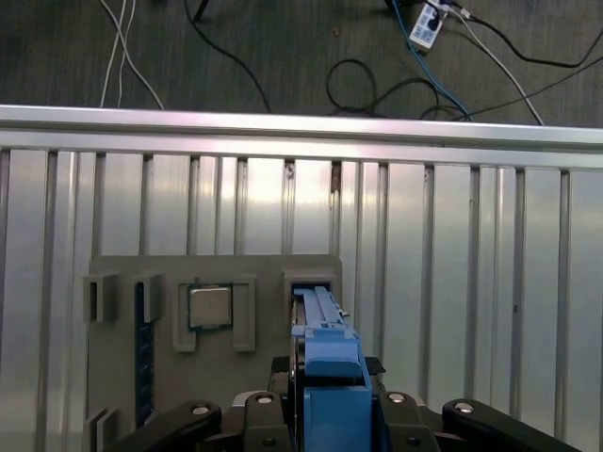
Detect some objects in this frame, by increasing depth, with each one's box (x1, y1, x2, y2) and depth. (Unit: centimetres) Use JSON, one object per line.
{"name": "white power strip", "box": [410, 0, 448, 52], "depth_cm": 115.6}
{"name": "black cable", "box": [326, 58, 440, 118], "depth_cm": 117.0}

